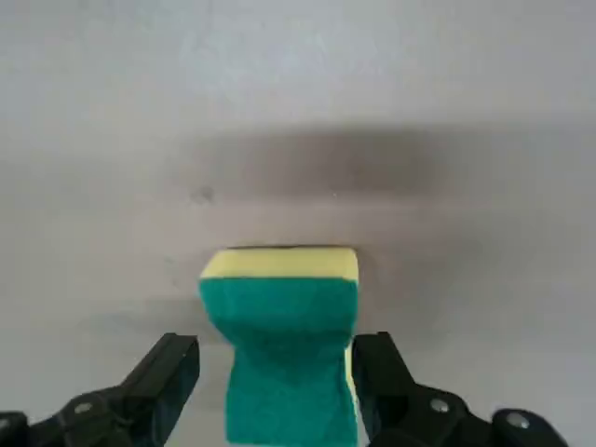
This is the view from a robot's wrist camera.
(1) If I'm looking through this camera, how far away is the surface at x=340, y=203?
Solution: 16.8 centimeters.
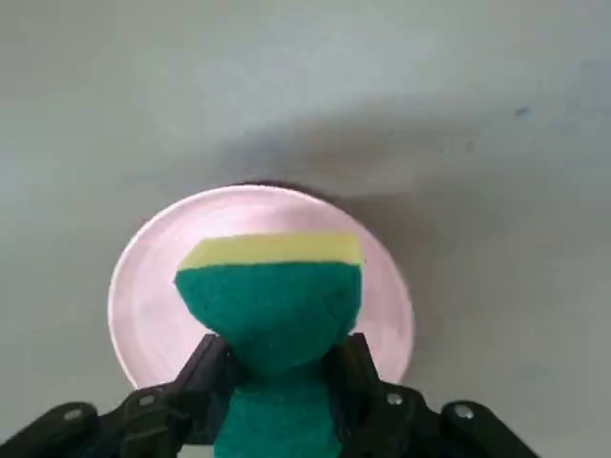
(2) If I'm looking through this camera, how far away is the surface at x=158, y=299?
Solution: 25.8 centimeters.
